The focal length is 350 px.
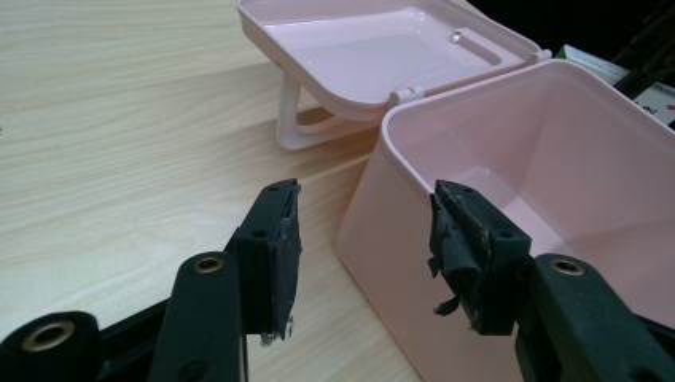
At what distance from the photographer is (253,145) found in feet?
1.019

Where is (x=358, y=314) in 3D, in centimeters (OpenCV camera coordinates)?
(1.6, 8.8, 24.2)

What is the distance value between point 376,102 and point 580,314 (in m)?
0.155

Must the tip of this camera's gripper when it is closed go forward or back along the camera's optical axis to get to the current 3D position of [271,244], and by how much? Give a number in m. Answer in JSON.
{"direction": "back", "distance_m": 0.037}

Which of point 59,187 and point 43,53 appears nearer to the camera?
point 59,187

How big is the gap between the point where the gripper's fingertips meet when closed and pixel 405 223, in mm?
73

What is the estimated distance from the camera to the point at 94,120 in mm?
286

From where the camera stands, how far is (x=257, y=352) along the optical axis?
0.213 meters

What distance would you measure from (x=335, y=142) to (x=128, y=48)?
0.231 metres

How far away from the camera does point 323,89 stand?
0.641 feet

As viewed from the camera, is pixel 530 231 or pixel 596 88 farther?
pixel 530 231

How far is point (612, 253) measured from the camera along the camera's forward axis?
289 millimetres

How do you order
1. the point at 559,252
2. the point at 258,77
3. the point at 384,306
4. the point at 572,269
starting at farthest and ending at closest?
the point at 258,77, the point at 559,252, the point at 384,306, the point at 572,269

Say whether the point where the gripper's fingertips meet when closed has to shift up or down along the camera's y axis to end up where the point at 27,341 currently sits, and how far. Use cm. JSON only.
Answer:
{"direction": "down", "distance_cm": 1.7}

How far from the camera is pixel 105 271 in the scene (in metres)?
0.220

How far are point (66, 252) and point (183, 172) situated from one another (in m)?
0.094

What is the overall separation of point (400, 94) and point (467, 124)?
9.9cm

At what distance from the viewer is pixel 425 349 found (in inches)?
8.14

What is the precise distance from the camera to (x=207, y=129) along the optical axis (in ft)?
1.013

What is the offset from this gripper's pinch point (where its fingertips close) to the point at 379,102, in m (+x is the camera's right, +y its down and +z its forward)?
(0.014, -0.056, 0.082)

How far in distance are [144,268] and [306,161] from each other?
0.154 meters

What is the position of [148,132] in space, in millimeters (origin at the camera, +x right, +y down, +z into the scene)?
(-159, -49, 292)

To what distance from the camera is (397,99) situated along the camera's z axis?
18.7cm

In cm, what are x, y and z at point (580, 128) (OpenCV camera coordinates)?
(20.1, -5.1, 28.1)

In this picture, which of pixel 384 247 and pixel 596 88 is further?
pixel 596 88

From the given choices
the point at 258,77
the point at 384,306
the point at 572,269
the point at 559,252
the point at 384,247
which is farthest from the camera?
the point at 258,77

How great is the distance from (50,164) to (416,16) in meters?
0.346
